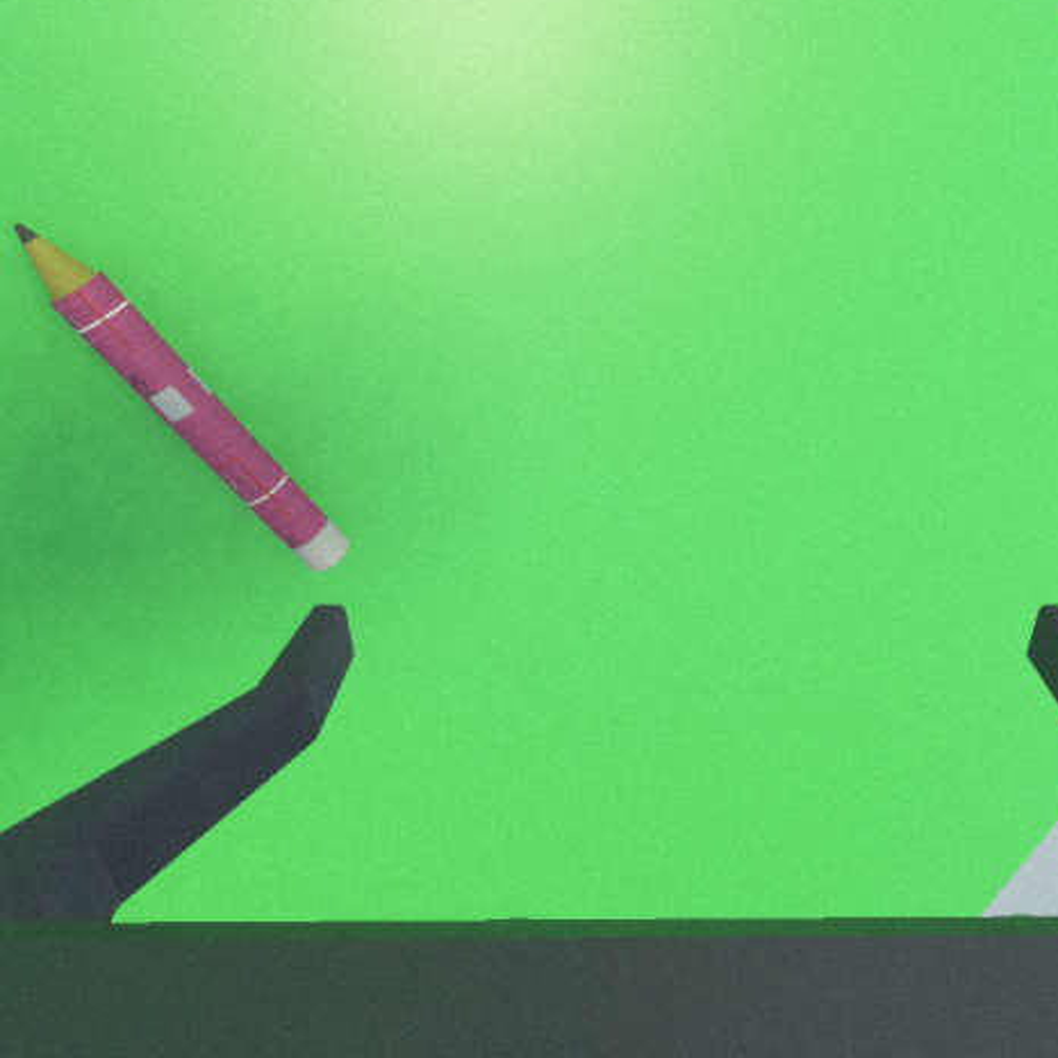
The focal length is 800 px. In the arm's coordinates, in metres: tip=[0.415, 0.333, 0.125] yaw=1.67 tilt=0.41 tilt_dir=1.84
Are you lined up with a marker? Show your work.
Marker: pixel (183, 401)
Where the gripper would land: (436, 313)
Error right in the picture ≈ -0.079 m
Error up in the picture ≈ -0.015 m
Picture right, in the arm's axes = (cos(yaw), sin(yaw)) = (cos(1.67), sin(1.67)) = (-0.099, 0.995)
Picture up, in the arm's axes = (-sin(yaw), cos(yaw)) = (-0.995, -0.099)
Move = error right × picture right + error up × picture up = -0.079 × (-0.099, 0.995) + (-0.015) × (-0.995, -0.099) = (0.023, -0.077) m
Goal = tip + move = (0.415, 0.333) + (0.023, -0.077) = (0.438, 0.256) m
Length of the move = √(0.023² + (-0.077)²) = 0.080 m
Lined up (within 0.02 m)? 0.080 ≥ 0.02, so no
